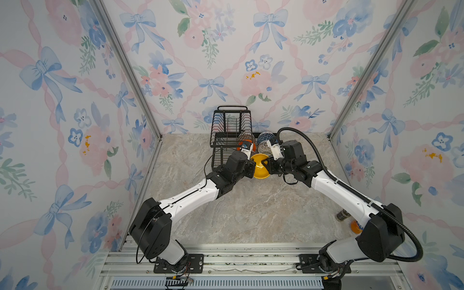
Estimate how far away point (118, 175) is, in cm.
92.8
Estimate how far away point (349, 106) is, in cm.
105.1
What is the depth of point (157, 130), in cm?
120.7
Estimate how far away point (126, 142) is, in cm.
90.7
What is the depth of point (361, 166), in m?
0.98
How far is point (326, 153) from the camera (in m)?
1.15
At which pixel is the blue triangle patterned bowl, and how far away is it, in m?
(266, 136), 1.155 m
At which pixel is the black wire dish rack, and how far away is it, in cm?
(231, 124), 120.5 cm
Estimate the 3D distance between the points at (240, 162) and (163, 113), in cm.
74.6
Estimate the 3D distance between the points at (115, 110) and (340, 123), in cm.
126.0
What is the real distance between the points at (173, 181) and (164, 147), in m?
0.28
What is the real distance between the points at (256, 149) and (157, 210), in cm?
72.8
